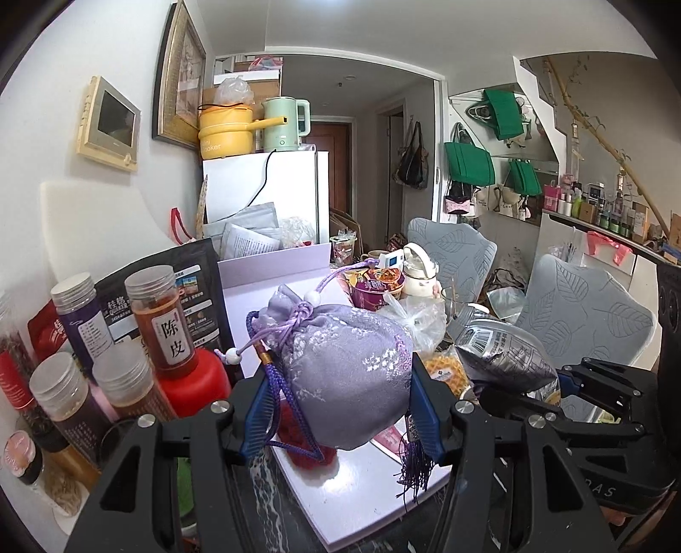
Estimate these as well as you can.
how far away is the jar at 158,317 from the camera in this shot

Approximately 8.4 inches.

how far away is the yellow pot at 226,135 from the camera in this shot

Approximately 30.8 inches.

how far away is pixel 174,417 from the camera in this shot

Approximately 7.8 inches.

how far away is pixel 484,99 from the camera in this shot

Approximately 61.4 inches.

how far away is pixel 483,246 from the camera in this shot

Approximately 27.2 inches.

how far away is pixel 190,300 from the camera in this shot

Approximately 13.1 inches.

